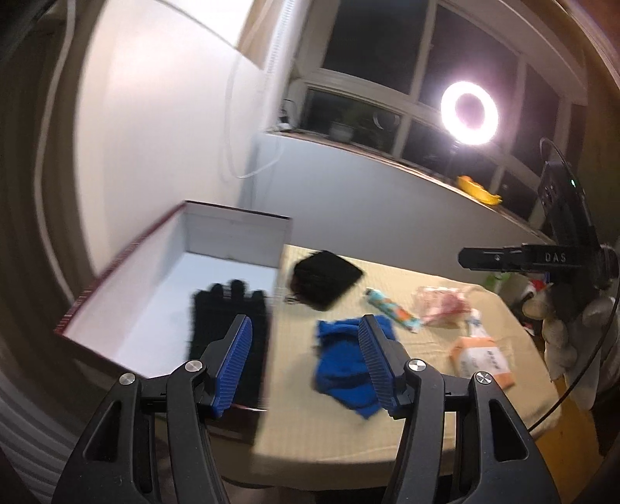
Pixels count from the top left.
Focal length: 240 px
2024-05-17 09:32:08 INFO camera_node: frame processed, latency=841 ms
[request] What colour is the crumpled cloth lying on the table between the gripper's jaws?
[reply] The crumpled cloth is blue.
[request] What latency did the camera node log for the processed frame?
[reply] 841 ms
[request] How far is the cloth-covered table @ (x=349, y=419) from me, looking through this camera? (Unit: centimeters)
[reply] 21.2 centimeters from the camera.
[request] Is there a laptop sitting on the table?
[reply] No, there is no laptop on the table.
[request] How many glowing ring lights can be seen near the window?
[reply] Just one
